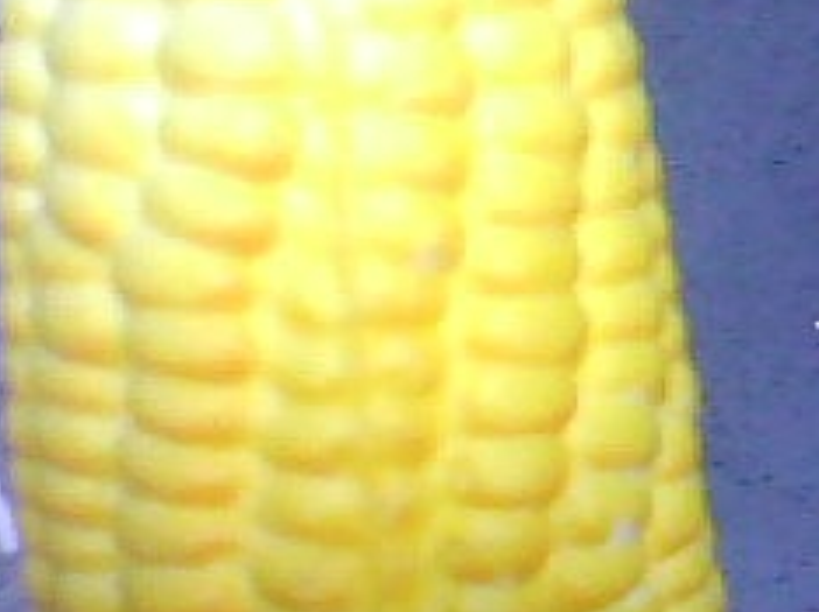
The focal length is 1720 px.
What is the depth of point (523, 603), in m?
0.093
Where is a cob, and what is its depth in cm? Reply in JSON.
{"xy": [355, 407], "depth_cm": 8.8}
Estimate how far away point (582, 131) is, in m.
0.091
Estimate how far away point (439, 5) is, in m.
0.086
